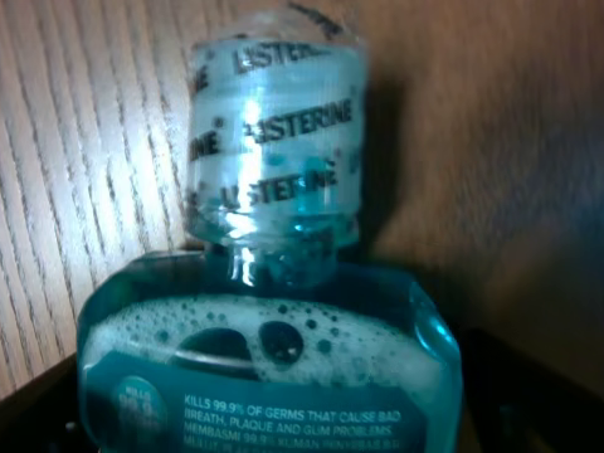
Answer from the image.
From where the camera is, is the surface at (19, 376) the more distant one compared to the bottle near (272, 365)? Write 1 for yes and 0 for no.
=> 1
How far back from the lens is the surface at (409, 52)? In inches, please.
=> Close to 3.6 in.
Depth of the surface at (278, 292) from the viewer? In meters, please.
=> Its depth is about 0.066 m.
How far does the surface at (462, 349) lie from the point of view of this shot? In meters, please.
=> It's about 0.098 m away.
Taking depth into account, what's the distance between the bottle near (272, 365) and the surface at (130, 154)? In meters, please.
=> approx 0.066 m
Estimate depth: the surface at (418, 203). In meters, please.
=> Somewhere near 0.096 m.
